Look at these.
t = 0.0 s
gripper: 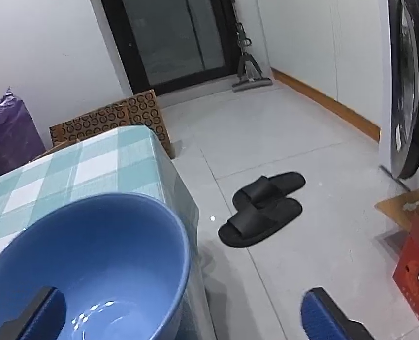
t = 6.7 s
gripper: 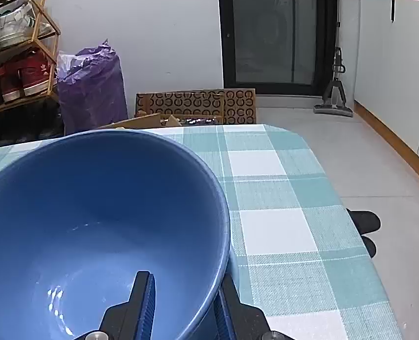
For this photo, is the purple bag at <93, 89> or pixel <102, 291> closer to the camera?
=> pixel <102, 291>
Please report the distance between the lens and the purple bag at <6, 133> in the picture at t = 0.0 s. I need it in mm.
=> 913 mm
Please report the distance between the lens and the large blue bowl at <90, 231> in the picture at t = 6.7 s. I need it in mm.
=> 199 mm
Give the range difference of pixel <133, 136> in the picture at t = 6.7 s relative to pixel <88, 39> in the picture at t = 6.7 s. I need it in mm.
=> -893 mm
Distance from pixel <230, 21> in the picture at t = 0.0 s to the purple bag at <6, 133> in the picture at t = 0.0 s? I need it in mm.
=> 1501 mm
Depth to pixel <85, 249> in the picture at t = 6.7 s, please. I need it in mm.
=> 196 mm
